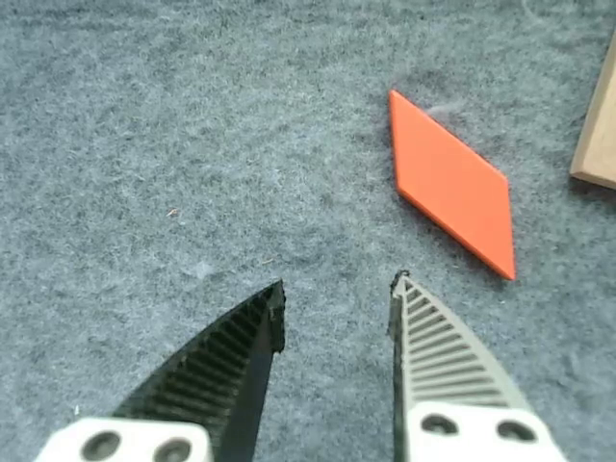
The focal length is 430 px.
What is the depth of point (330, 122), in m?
0.158
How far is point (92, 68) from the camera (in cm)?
17.1
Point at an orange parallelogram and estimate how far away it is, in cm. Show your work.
Location: (444, 177)
Opposite edges: (427, 215), (476, 154)
Apparent span = √((476 − 427)² + (215 − 154)²) = 78 px
True span ≈ 2.5 cm
Distance = focal length × true span / apparent span = 430 × 2.5 / 78 = 13.8 cm
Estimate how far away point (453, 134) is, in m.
0.154
